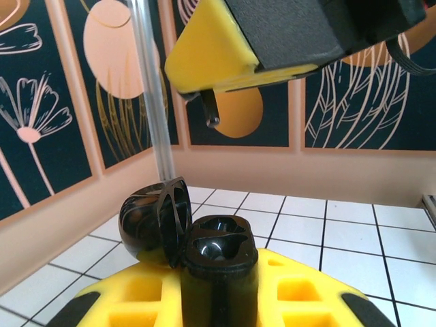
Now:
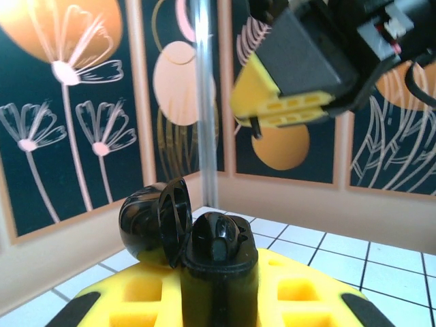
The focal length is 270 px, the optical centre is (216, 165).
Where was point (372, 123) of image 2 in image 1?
[323, 82]
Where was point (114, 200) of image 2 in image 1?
[55, 192]
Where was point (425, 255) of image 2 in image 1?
[375, 206]
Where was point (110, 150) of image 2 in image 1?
[41, 135]
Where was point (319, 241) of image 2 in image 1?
[279, 206]
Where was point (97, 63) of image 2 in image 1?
[3, 28]
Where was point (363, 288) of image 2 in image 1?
[324, 247]
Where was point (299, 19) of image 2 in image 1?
out of view
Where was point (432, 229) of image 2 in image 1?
[380, 181]
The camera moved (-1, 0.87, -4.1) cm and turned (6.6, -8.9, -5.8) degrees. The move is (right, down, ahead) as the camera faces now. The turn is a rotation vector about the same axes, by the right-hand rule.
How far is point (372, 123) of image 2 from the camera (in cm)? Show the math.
In image 1: (323, 82)
Lens distortion: small
With the camera's turn undone = (323, 82) rotated by (-6.6, 8.9, 5.8) degrees = (378, 124)
Parallax in x = 378 - 372 = 6 px, too small to triangulate
Depth ≈ 66.0 cm
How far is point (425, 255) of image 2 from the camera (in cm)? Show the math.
In image 1: (375, 206)
Lens distortion: small
With the camera's turn undone = (375, 206) rotated by (-6.6, 8.9, 5.8) degrees = (436, 266)
Parallax in x = 436 - 425 = 11 px
Pixels from centre = 436 - 216 = 220 px
Depth = (focal length * move right - pixels from centre * move ahead) / parallax = (270 * (-1) - 220 * (-4.1)) / 11 = (-270 - (-902)) / 11 = 632 / 11 = 57.5 cm
